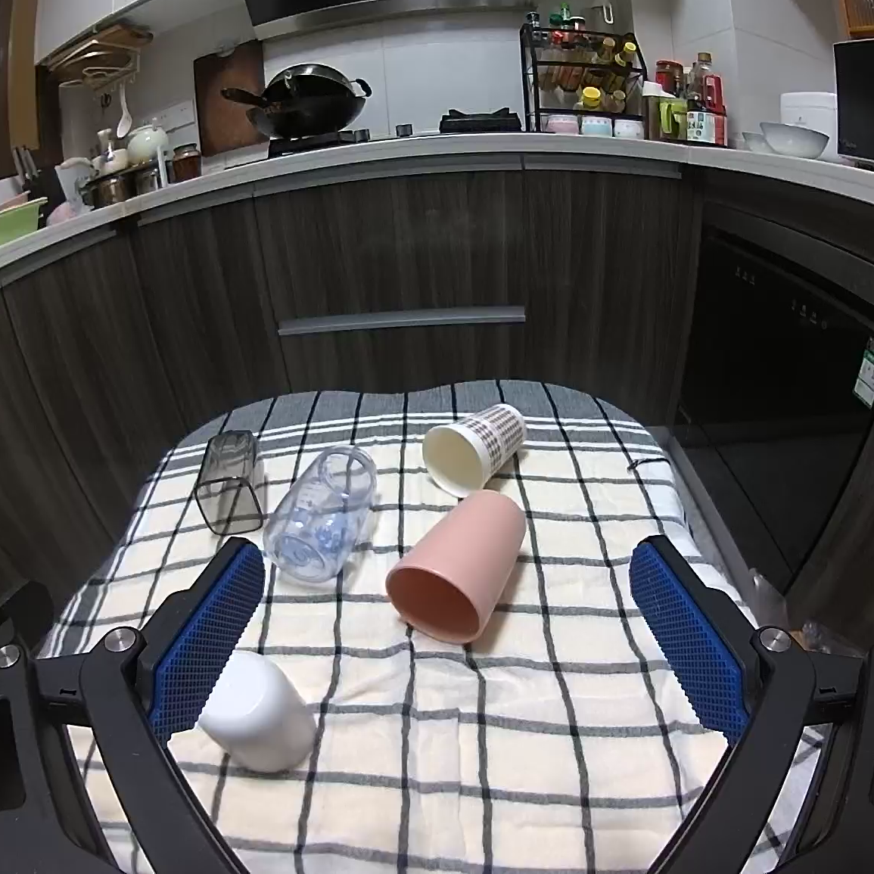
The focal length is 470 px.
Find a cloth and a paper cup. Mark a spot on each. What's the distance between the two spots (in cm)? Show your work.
Cloth: pixel (515, 723), depth ≈ 24.7 cm
Paper cup: pixel (474, 446), depth ≈ 40.9 cm
Gap across the image ≈ 16.8 cm
Depth gap = 40.9 - 24.7 = 16.2 cm
Distance = √(gap across the image² + depth gap²) = √(16.8² + 16.2²) = 23.3 cm
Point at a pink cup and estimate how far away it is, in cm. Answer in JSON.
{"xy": [458, 571], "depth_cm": 28.2}
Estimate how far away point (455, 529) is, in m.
0.319
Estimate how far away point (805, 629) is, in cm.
49.3
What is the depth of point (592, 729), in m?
0.235
